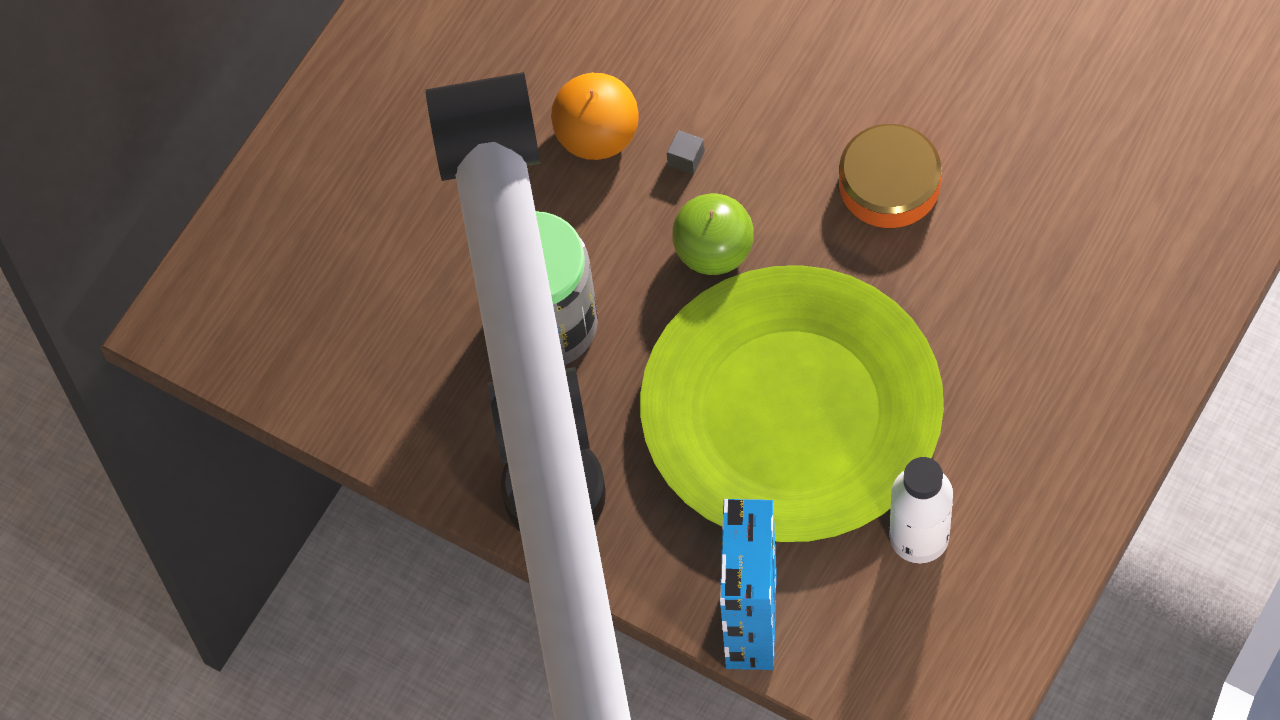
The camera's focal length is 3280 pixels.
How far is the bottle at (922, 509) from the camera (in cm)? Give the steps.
Physical size ≈ 4.6 cm
Endpoints: (891, 508), (951, 511)
Apparent size = sqrt((951 - 891)^2 + (511 - 508)^2) = 60 px
Distance = focal length * physical size / apparent size = 3280 * 4.6 / 60 = 251.5 cm
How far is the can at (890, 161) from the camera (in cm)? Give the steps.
Physical size ≈ 8.9 cm
Endpoints: (890, 124), (890, 227)
Apparent size = 227 - 124 = 103 px
Distance = focal length * physical size / apparent size = 3280 * 8.9 / 103 = 283.4 cm
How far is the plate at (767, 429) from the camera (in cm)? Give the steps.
Physical size ≈ 24.4 cm
Endpoints: (699, 513), (880, 292)
Apparent size = sqrt((880 - 699)^2 + (513 - 292)^2) = 286 px
Distance = focal length * physical size / apparent size = 3280 * 24.4 / 286 = 279.8 cm
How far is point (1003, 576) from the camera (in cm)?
261.1
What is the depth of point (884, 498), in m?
2.62
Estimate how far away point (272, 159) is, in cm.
280.6
